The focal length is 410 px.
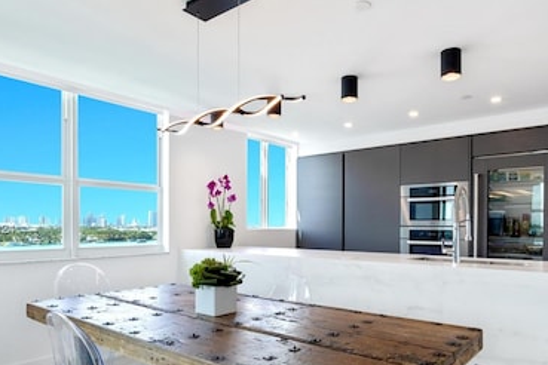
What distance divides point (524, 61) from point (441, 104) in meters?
1.05

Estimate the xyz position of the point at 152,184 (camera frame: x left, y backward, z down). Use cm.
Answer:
(121, -424, 5)

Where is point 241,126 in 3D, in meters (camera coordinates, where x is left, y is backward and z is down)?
(0.37, -5.02, -0.63)

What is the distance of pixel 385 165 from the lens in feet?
16.4

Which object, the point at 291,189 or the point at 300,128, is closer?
the point at 300,128

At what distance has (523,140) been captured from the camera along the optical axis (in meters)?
3.98

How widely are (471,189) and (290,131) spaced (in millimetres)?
2242

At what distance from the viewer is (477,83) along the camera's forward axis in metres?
3.35

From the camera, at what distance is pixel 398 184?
4851 mm

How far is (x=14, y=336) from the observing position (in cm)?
316

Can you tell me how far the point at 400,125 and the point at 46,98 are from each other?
3.51 meters

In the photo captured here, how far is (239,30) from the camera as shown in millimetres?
2588

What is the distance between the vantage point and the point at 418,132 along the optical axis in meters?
4.85

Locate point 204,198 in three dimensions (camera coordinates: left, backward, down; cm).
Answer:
(75, -460, 19)

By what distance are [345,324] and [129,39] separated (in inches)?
86.8

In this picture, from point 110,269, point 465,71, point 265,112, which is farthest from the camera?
point 110,269

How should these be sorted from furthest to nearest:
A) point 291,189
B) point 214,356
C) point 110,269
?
point 291,189
point 110,269
point 214,356

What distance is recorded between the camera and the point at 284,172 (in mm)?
6035

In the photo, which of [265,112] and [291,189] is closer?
[265,112]

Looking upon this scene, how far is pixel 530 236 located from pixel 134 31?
3830 millimetres

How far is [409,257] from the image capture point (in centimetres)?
302

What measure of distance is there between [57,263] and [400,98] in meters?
3.29
